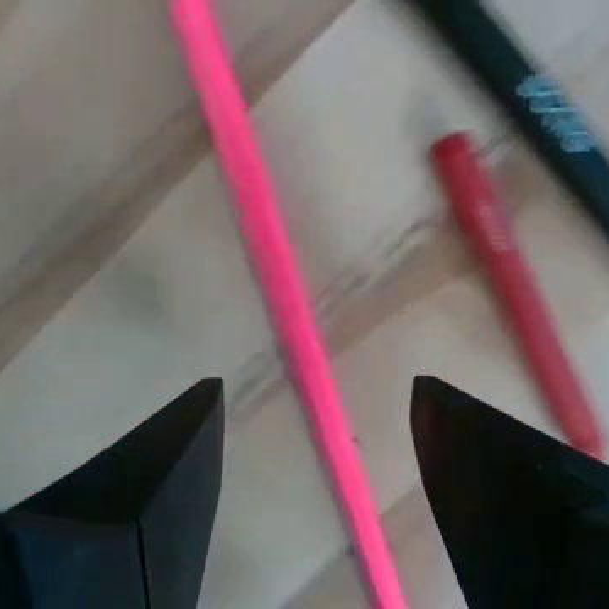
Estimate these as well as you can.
the thin pink stick at (268, 246) left or right of hand	Left
the thin pink stick at (268, 246) up/down from approach axis (gripper frame)	Up by 2.7 centimetres
gripper advance to level with the thin pink stick at (268, 246)	1.9 centimetres
